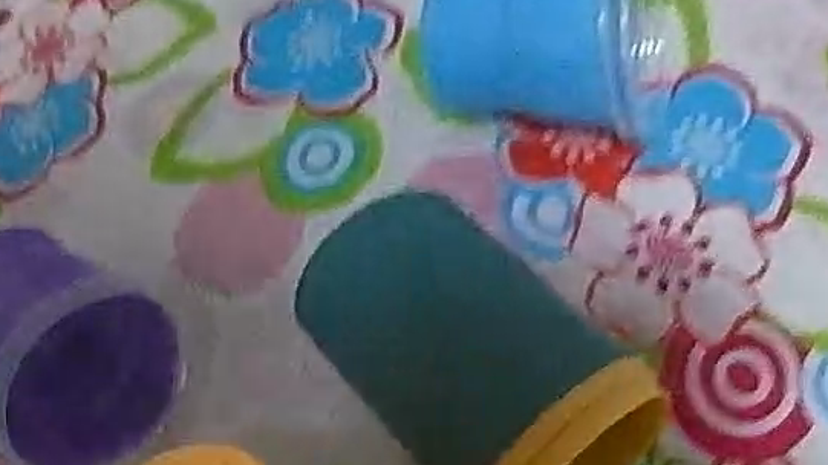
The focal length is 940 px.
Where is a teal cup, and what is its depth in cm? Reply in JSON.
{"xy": [472, 373], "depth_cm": 25.6}
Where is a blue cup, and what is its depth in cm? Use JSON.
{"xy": [533, 45], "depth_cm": 32.2}
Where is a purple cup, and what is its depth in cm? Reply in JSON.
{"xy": [66, 354], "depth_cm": 28.3}
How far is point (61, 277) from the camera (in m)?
0.283
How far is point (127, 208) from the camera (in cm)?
37.4
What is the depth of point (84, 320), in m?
0.284
